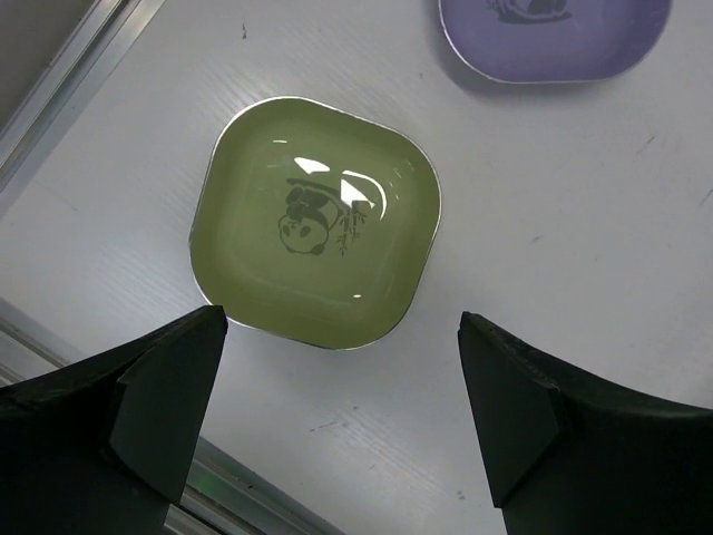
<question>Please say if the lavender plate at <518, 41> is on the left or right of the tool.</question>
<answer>right</answer>
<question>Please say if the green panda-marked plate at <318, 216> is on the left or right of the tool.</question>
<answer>left</answer>
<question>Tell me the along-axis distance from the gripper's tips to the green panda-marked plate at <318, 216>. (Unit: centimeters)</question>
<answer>13.7 cm</answer>
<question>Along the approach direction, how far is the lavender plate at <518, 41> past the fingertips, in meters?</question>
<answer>0.222 m</answer>
